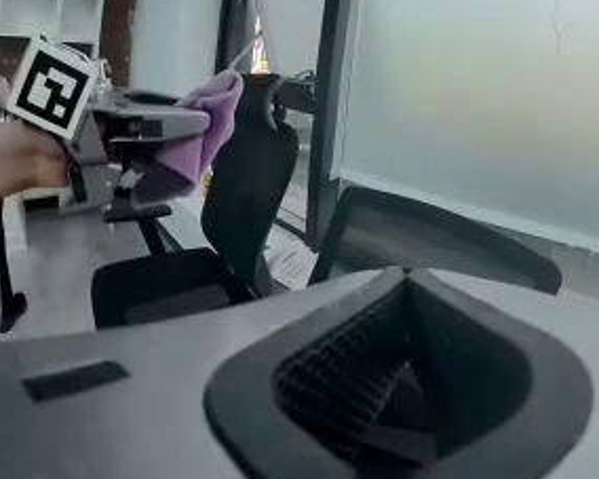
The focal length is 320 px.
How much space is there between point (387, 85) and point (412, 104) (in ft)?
0.455

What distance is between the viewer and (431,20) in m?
0.848

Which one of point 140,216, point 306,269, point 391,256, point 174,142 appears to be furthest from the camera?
point 306,269

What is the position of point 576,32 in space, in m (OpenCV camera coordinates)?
(0.759, -0.528, 0.527)

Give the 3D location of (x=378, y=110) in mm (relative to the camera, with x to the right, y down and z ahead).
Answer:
(296, -494, 1158)

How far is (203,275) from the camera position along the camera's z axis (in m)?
1.376

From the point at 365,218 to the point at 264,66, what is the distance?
135.0cm

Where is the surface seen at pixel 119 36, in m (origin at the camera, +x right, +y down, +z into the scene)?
(-1.585, -1.452, 2.247)

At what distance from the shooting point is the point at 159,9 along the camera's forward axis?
5.691ft

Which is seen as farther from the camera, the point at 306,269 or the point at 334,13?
the point at 306,269

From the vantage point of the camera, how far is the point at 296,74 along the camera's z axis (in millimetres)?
1477

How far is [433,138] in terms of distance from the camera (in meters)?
1.023

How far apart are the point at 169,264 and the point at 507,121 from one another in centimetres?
135.6

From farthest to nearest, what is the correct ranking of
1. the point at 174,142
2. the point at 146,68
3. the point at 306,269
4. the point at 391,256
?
the point at 146,68 > the point at 306,269 > the point at 391,256 > the point at 174,142

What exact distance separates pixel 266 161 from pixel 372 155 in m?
0.504

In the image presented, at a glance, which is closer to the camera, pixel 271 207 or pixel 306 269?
pixel 271 207

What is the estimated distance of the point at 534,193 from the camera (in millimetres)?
825

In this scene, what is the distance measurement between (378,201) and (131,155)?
49.1 cm

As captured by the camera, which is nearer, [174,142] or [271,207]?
[174,142]

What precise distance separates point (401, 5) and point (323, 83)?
1.459 feet

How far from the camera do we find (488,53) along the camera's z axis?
753 millimetres

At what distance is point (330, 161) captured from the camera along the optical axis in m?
1.358

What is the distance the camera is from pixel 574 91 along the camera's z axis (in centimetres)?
60.8
